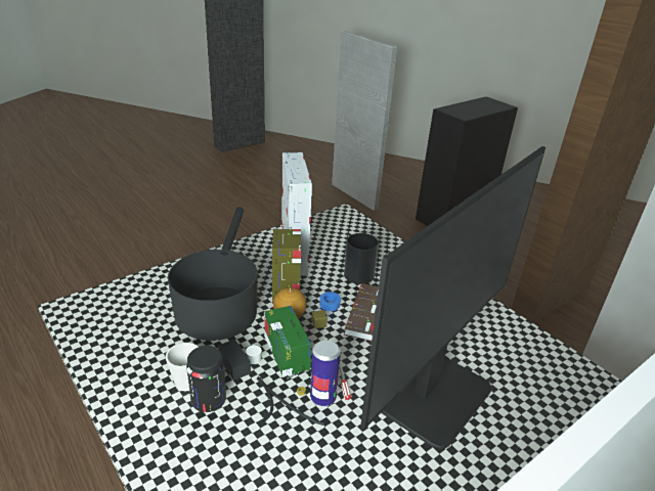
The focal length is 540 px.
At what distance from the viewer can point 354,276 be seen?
4.576 ft

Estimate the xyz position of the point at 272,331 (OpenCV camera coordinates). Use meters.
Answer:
(-0.116, 0.183, 1.136)

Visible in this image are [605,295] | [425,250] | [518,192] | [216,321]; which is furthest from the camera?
[605,295]

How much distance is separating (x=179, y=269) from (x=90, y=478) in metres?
0.791

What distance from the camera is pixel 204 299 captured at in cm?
131.4

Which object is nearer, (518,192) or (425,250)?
(425,250)

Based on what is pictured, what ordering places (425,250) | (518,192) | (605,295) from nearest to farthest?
(425,250), (518,192), (605,295)

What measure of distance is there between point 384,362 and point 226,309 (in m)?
0.477

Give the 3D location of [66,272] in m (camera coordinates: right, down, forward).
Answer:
(-1.177, 0.122, 2.413)

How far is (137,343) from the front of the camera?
118.1 cm

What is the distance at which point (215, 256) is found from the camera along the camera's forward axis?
1.308 meters

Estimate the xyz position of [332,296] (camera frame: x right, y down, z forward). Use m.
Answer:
(0.011, 0.126, 1.334)

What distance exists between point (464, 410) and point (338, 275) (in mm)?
509

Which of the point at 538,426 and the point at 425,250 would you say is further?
the point at 538,426

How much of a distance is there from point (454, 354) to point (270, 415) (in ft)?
1.442

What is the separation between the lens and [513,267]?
2634 millimetres

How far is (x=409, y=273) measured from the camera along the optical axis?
73.7 cm

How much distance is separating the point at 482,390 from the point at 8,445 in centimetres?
145.8

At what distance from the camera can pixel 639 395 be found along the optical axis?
1.215 ft

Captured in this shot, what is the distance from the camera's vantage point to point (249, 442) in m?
0.982

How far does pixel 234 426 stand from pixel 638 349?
1395 mm

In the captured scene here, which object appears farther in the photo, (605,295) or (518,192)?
(605,295)

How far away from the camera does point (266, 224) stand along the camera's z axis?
9.368 ft
